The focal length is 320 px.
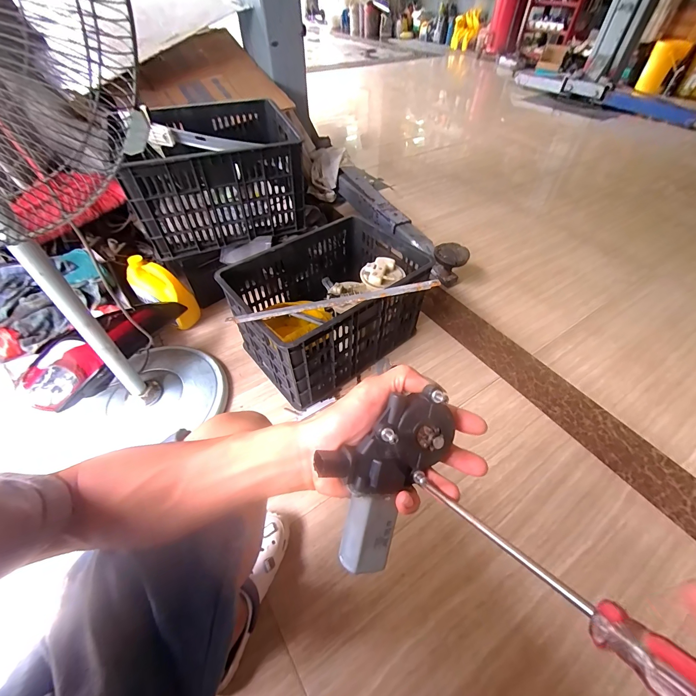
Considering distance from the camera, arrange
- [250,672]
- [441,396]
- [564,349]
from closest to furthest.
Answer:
[441,396] < [250,672] < [564,349]

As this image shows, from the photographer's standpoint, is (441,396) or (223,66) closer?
(441,396)

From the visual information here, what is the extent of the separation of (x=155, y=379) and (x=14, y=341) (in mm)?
324

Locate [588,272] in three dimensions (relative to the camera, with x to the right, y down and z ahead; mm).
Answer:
(930, -294, 1243)

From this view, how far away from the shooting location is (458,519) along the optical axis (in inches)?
27.75

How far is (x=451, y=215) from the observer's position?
1599mm

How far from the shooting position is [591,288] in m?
1.178

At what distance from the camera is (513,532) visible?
680 mm

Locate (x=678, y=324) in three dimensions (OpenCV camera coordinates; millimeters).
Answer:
(1064, -77, 1036)

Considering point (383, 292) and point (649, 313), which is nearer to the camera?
point (383, 292)

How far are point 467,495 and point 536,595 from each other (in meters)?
0.203

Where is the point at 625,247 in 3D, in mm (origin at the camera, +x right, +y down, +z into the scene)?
(1186, -430, 1374)

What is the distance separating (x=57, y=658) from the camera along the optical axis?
273mm

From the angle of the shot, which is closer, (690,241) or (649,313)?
(649,313)

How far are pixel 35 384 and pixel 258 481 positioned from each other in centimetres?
90.9

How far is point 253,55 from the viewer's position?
55.33 inches

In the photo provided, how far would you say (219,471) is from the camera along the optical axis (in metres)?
0.265

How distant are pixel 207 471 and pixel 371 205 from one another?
1.389 m

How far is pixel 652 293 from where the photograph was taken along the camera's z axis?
114.5 cm

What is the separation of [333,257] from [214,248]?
0.367 m

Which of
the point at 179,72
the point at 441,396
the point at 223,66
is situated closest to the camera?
the point at 441,396

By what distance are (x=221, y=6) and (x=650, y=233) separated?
6.536 ft

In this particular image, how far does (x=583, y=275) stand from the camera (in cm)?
122.9
